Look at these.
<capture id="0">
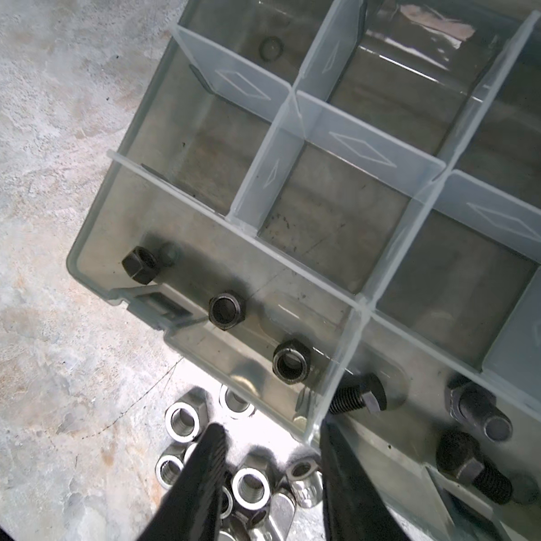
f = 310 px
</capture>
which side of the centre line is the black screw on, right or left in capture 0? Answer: right
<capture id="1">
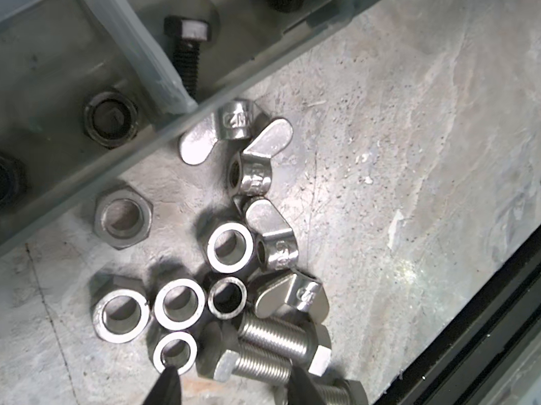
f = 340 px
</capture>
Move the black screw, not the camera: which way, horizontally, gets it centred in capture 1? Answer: right
